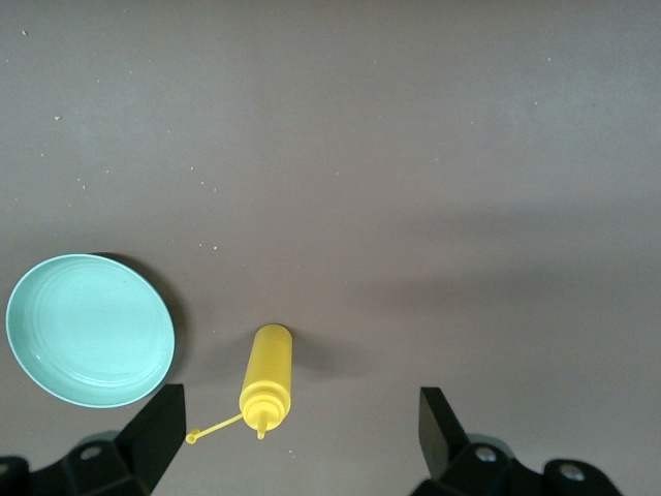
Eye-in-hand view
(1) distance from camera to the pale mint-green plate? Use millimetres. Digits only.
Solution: 496
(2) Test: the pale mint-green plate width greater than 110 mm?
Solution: yep
